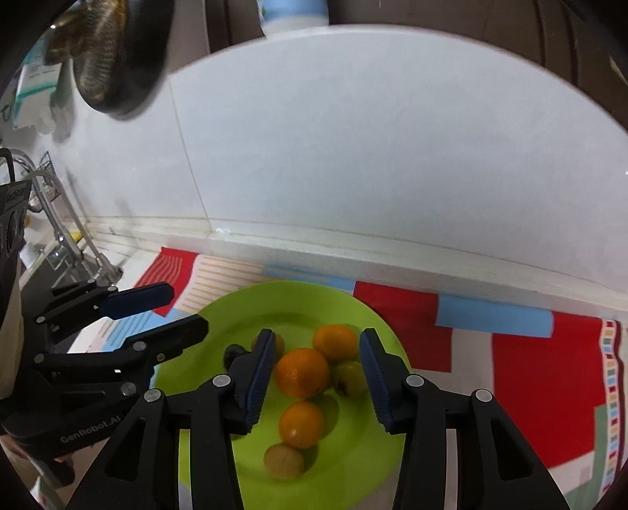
depth of the green plate at (353, 451) (meters): 0.132
estimated depth of point (449, 168) (meters): 0.154
the green plate at (353, 451) distance from point (263, 294) (meters): 0.165
point (491, 102) distance from viewpoint (meters): 0.104
foreground pick, point (389, 87) vs point (263, 294): point (389, 87)
point (480, 170) depth (from camera) (meters): 0.144
true distance point (389, 87) to point (491, 102) (meters): 0.076
